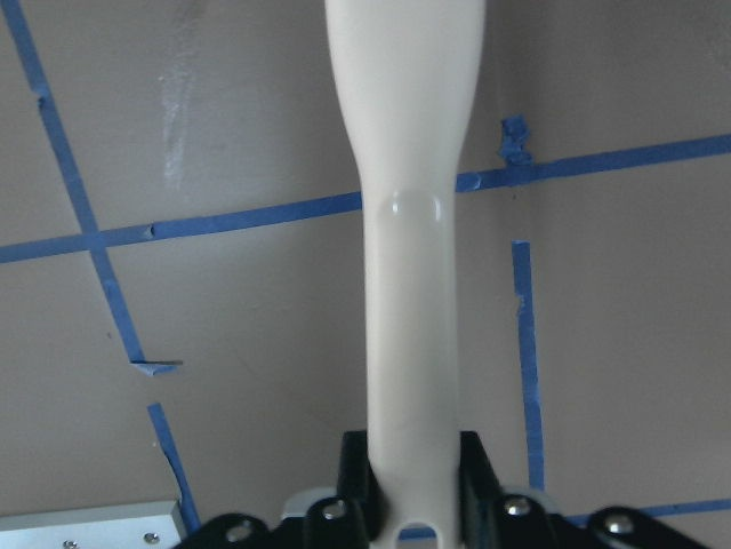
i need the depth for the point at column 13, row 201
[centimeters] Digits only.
29.8
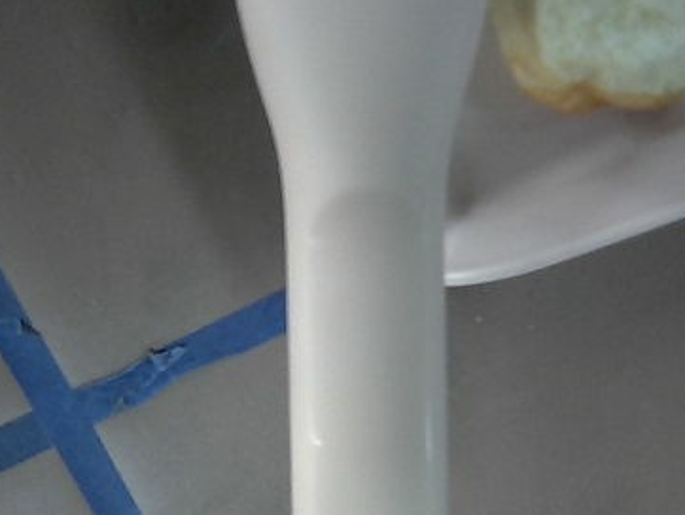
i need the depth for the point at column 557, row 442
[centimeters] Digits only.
23.0
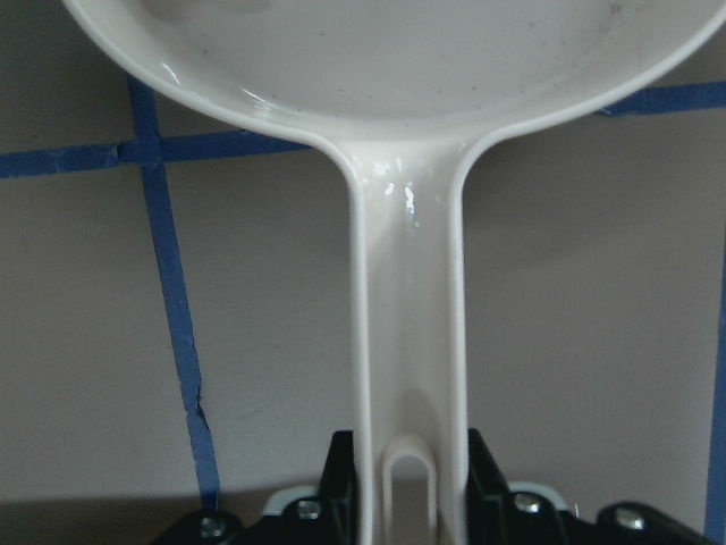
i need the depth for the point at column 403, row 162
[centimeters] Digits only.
14.4
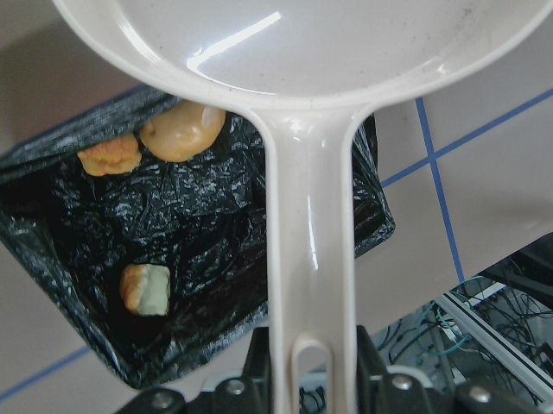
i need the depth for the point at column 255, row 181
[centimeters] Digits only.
56.7
